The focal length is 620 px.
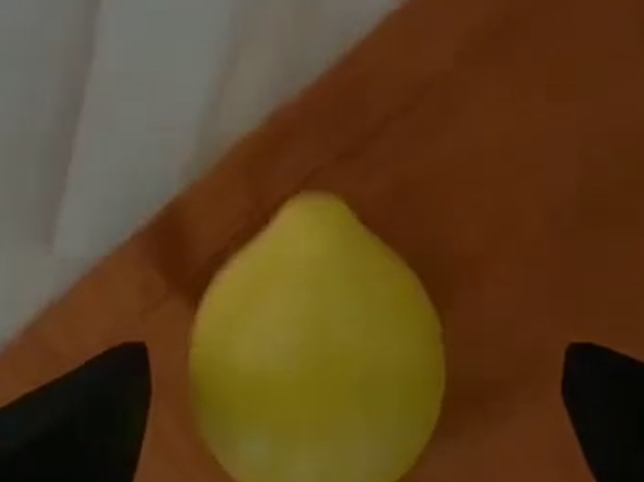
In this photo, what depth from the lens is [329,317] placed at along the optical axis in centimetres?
9.0

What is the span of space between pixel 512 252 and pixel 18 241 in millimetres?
99

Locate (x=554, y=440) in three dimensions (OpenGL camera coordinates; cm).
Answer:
(4.8, -4.2, -12.9)

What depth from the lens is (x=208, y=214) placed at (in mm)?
120

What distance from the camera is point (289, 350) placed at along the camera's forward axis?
89 millimetres

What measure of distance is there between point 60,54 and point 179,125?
0.084ft

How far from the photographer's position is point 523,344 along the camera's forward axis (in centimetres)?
12.4

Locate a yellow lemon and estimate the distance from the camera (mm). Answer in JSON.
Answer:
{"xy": [316, 360], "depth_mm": 90}

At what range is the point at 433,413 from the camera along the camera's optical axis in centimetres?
10.1

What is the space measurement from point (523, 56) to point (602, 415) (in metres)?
0.06

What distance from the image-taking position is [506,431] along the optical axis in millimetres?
129

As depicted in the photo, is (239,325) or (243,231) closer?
(239,325)

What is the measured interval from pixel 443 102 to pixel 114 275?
7.1 cm

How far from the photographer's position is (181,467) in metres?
0.13

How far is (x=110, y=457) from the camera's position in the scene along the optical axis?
3.43 inches

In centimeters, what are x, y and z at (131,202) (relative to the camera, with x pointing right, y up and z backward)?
(-3.8, 0.8, -12.3)

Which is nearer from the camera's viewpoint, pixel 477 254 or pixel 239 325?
pixel 239 325
